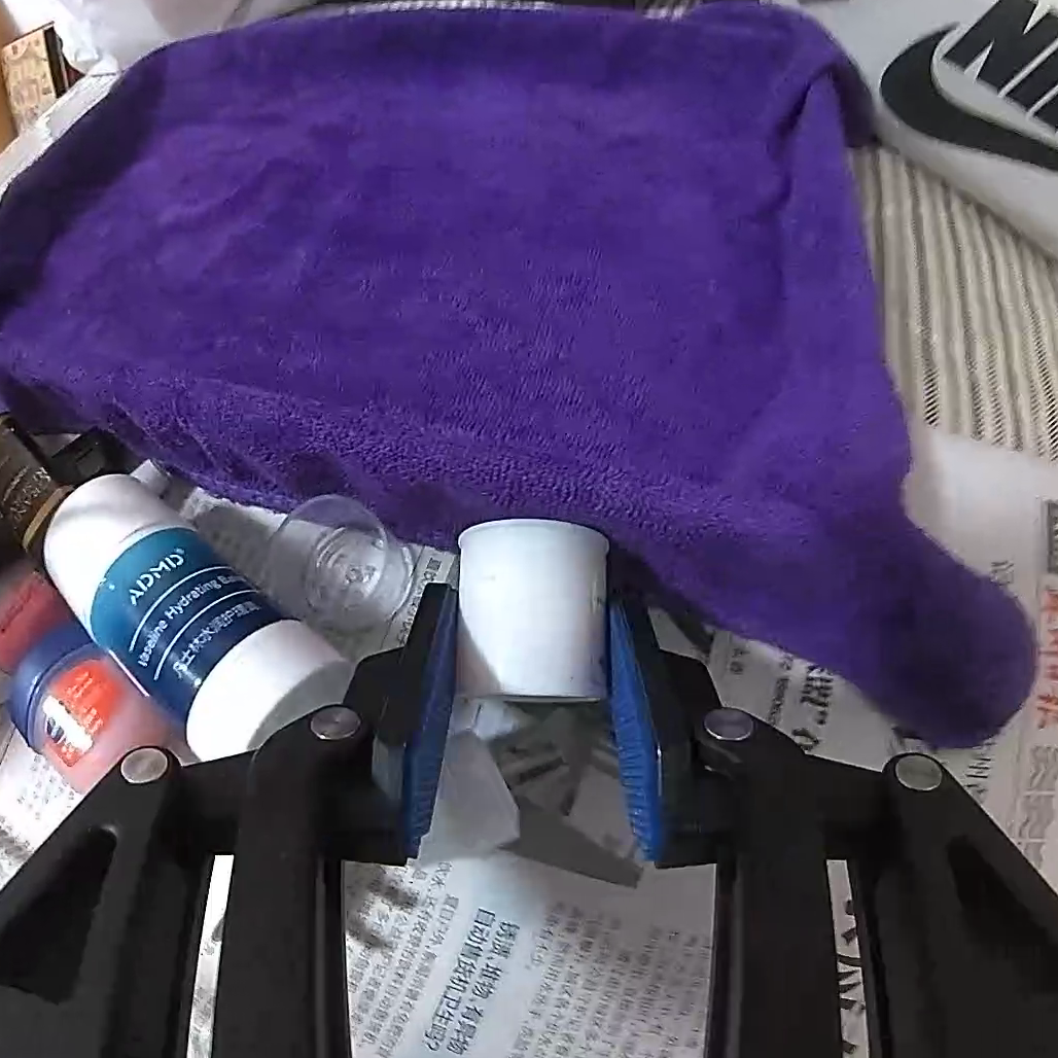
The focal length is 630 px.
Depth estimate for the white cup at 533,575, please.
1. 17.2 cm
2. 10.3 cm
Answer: 2
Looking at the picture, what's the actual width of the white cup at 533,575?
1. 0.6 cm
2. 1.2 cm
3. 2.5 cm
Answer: 3
